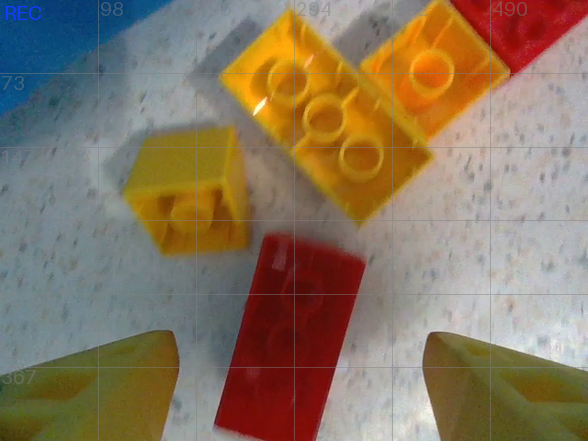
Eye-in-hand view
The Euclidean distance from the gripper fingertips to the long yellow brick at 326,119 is 6.9 cm.
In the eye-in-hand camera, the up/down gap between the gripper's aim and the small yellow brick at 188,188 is 3.4 cm up.
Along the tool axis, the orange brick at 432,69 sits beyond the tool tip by 5.1 cm.
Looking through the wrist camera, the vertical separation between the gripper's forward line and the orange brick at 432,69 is 6.5 cm up.
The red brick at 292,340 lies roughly 1.7 cm from the fingertips.
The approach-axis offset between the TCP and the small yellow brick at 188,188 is 2.9 cm.
